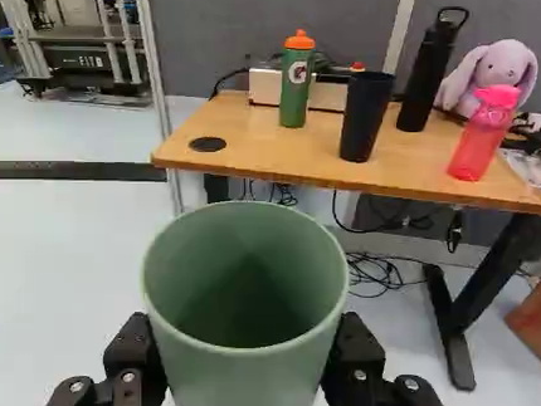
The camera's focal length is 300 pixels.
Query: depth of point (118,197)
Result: About 70.1in.
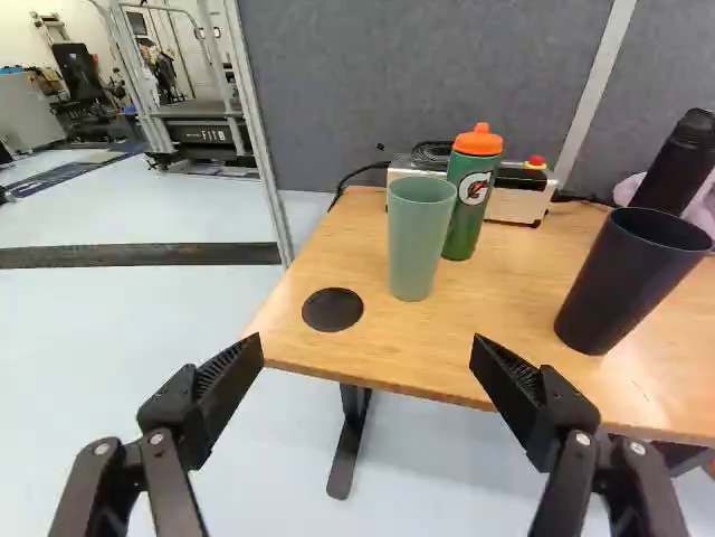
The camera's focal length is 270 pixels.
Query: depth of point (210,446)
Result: About 4.8in.
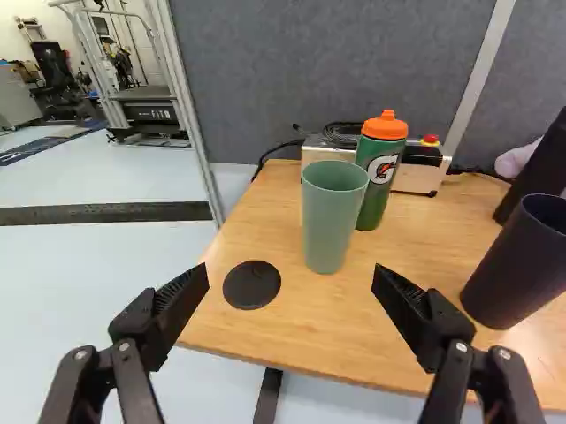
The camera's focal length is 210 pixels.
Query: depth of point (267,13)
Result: About 21.2in.
